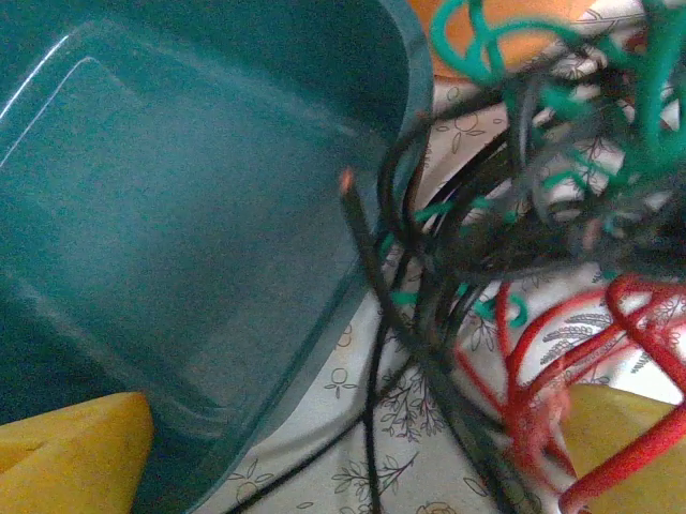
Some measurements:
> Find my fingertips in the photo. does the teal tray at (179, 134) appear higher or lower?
higher
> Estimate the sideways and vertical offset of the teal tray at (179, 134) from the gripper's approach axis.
left 7.9 centimeters, up 4.0 centimeters
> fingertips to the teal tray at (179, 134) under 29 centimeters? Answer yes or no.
yes
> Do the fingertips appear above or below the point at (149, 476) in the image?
above
